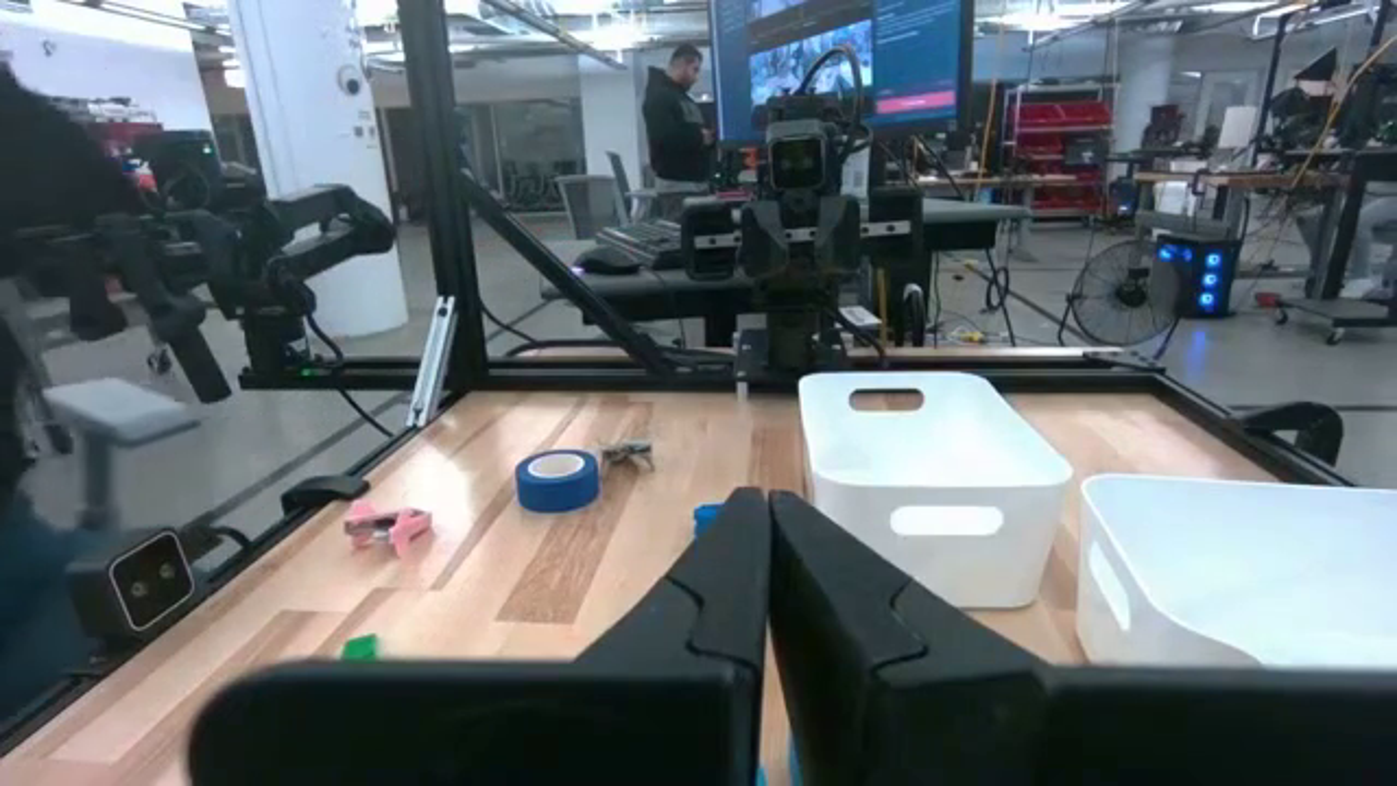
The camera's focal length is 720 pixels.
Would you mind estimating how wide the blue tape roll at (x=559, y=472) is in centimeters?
6.0 centimeters
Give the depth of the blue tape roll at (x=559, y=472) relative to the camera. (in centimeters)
53.2 centimeters
